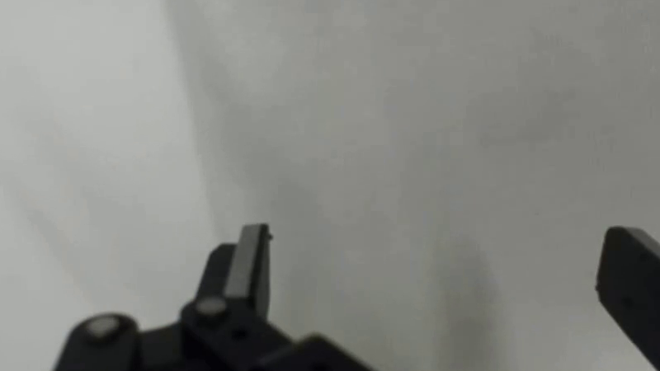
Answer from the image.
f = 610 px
Camera distance of pixel (553, 31)? Reply in plain English. I'd say 0.194m.
What's the depth of pixel (601, 141) in this frame? Reply in plain English. 0.202m.
Let me know whether pixel (455, 221) is farther from the camera than 0.3m. No
